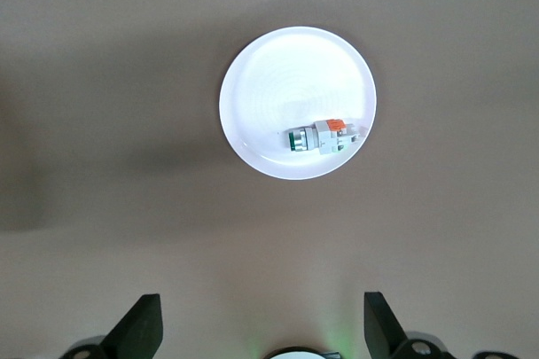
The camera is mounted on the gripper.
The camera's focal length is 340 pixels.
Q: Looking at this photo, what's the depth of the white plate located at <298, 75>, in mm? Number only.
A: 398
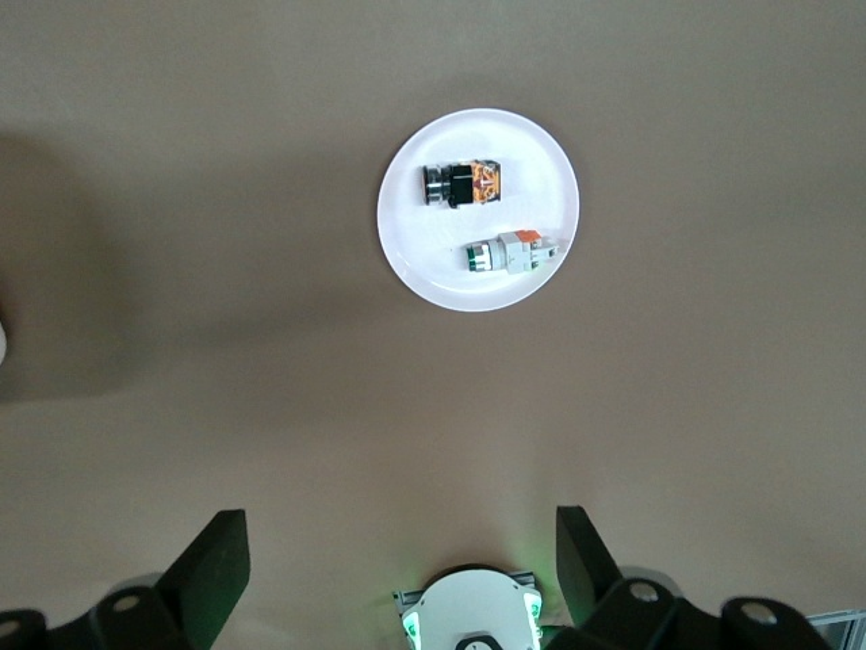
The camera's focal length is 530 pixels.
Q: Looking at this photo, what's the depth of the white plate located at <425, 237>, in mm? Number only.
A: 493
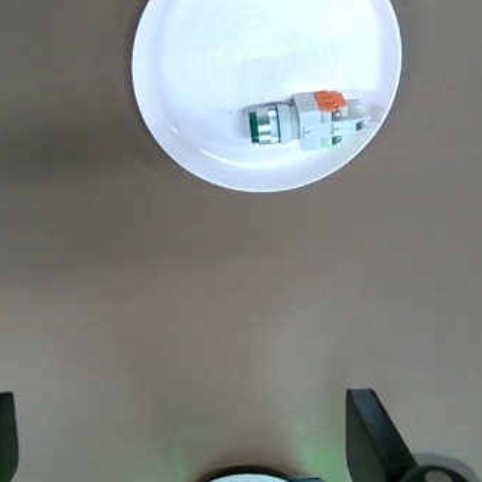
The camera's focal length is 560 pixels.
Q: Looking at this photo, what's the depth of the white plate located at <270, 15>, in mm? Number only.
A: 377
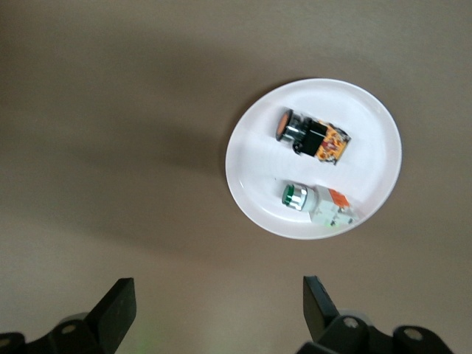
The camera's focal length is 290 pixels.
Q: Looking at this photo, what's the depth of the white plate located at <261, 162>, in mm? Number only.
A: 322
